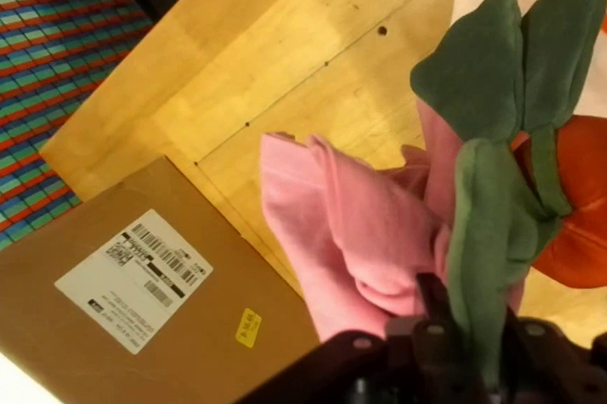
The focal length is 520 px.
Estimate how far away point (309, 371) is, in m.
0.109
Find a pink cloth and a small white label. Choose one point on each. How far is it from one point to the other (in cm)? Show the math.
Pink cloth: at (361, 219), depth ≈ 18.5 cm
Small white label: at (137, 278), depth ≈ 55.4 cm
Gap across the image ≈ 24.4 cm
Depth gap = 55.4 - 18.5 = 36.9 cm
Straight-line distance = √(gap across the image² + depth gap²) = √(24.4² + 36.9²) = 44.2 cm
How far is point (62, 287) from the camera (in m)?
0.492
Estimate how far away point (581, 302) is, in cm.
59.8
